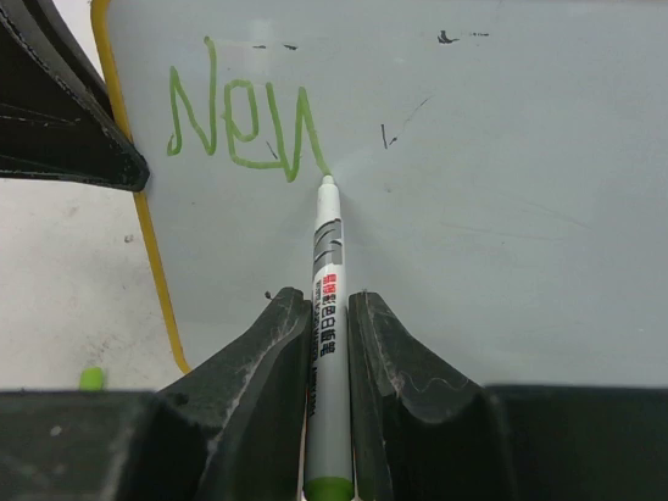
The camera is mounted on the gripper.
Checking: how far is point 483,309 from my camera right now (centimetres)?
23.0 cm
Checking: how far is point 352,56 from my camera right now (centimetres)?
18.4 cm
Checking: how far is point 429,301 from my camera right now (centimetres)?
23.4 cm
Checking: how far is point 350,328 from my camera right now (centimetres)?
12.1 cm
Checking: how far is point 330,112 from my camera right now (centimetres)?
19.7 cm
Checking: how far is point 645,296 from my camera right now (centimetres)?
20.7 cm
